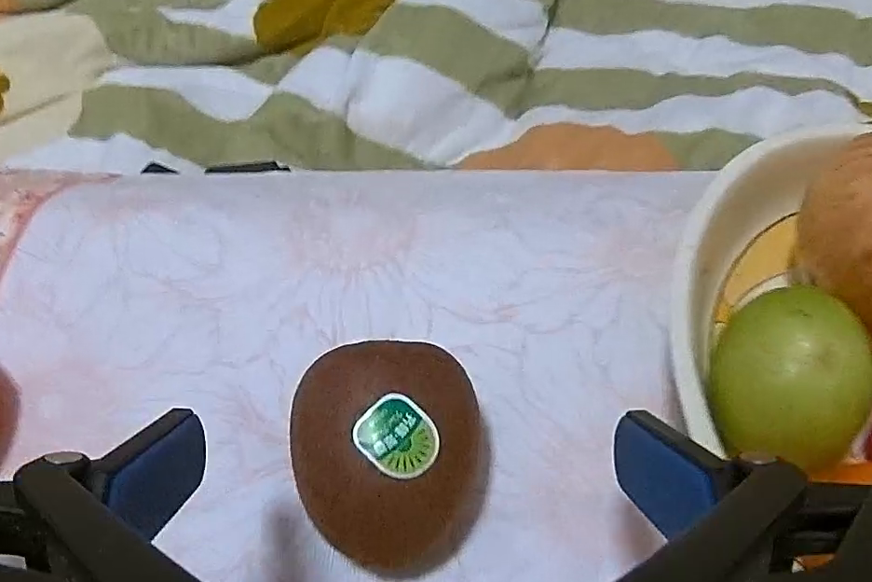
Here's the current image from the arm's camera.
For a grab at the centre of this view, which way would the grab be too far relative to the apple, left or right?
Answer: Left
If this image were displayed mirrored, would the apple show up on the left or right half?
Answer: Left
